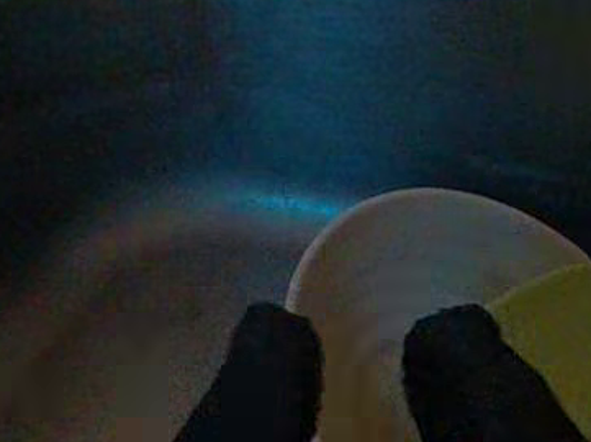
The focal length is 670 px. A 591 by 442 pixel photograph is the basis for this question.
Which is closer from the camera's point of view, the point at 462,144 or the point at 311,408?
the point at 311,408

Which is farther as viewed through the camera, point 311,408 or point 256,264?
point 256,264

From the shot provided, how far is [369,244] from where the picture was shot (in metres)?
0.278

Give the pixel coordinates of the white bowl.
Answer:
(408,320)

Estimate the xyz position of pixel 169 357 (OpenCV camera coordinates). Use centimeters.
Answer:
(-5.9, 6.5, 30.6)

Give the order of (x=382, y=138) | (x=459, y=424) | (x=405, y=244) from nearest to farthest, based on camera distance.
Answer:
(x=459, y=424), (x=405, y=244), (x=382, y=138)

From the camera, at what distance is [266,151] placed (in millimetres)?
350

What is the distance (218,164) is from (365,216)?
0.110 m

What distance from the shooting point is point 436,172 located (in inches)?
13.02

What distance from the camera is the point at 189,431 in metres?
0.072

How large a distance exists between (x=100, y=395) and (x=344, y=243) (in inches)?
5.12

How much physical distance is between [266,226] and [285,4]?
113 millimetres

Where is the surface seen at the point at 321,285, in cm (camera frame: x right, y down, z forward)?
(1.1, 2.6, 26.1)

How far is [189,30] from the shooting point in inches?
12.53

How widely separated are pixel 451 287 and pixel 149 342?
144mm

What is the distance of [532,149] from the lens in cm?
30.8

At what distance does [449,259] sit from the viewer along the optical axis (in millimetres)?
289

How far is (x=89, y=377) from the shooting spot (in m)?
0.299
